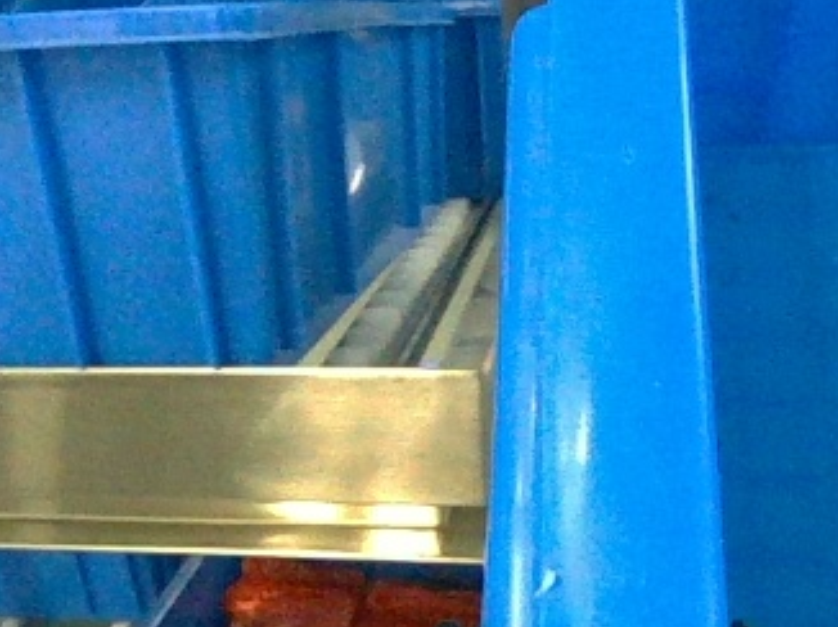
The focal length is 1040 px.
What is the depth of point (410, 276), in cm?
63.1
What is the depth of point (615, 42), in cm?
10.6
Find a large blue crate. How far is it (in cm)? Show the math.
Location: (140, 188)
Endpoints: (54, 13), (56, 362)
Apparent size = √((56 - 54)² + (362 - 13)²) = 349 px
Physical size ≈ 15.6 cm
Distance = focal length · physical size / apparent size = 1040 · 15.6 / 349 = 46.5 cm
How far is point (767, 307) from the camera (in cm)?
27.1
